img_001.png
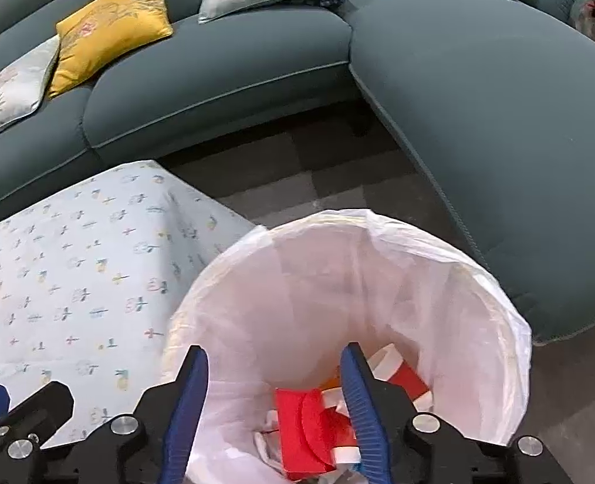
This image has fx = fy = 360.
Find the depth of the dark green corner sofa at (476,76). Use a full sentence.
The dark green corner sofa at (476,76) has a depth from the camera of 0.531 m.
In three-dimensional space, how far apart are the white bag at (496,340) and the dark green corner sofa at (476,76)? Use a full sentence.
The Euclidean distance from the white bag at (496,340) to the dark green corner sofa at (476,76) measures 0.499 m.
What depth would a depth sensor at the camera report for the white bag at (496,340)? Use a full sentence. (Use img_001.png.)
The distance between the lens and the white bag at (496,340) is 0.226 m.
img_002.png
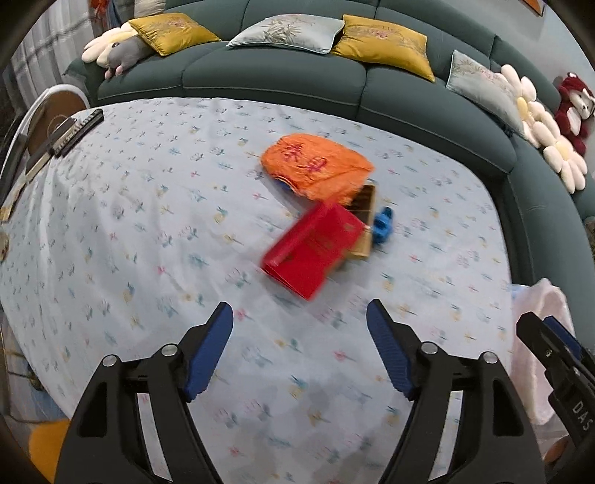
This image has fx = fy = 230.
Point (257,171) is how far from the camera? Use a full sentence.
Seen from the camera, point (257,171) lies at a depth of 0.284 m.
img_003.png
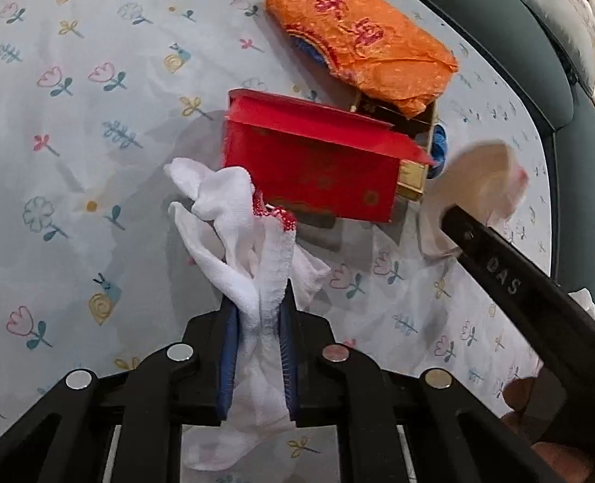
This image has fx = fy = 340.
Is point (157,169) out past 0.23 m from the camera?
no
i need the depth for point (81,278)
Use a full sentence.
The camera is separated from point (81,278) by 0.127 m.
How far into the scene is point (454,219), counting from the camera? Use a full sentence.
The distance from the camera to point (454,219) is 0.180 m.
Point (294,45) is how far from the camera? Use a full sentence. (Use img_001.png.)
The z-distance from the camera to point (294,45) is 0.780 m.
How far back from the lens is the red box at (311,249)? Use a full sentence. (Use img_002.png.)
The red box at (311,249) lies at roughly 0.199 m from the camera.
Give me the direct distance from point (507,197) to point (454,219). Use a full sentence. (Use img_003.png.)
Point (507,197) and point (454,219) are 0.038 m apart.
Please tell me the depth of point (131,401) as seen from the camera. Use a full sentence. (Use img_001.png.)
The range from the camera to point (131,401) is 0.253 m.
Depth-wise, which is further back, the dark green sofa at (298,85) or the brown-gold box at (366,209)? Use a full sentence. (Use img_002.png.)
Comparing how far the dark green sofa at (298,85) and the brown-gold box at (366,209) are from the camera, the farther is the dark green sofa.
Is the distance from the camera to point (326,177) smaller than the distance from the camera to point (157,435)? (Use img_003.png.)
no
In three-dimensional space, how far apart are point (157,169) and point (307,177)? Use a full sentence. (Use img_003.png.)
Point (157,169) and point (307,177) sit about 0.074 m from each other.
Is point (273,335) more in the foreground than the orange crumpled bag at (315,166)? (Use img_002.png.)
yes
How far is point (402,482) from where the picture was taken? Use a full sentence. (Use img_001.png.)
The camera sees point (402,482) at a depth of 0.063 m.
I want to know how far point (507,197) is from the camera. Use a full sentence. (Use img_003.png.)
The camera depth at point (507,197) is 0.172 m.
